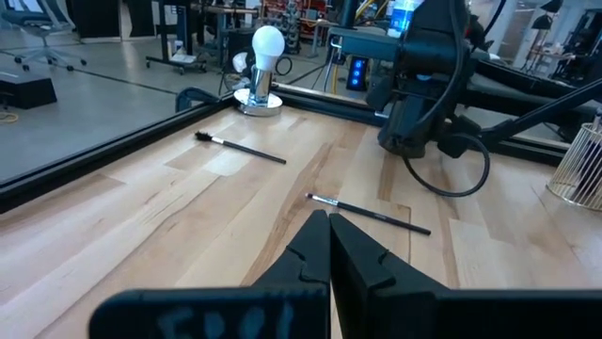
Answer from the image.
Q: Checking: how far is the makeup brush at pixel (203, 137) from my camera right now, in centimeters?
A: 45.9 centimeters.
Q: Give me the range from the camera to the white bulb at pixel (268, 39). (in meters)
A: 0.537 meters.
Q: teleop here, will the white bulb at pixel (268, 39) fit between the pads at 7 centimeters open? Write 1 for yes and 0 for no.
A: 1
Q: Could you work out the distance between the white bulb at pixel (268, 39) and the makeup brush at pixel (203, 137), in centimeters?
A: 21.7 centimeters.
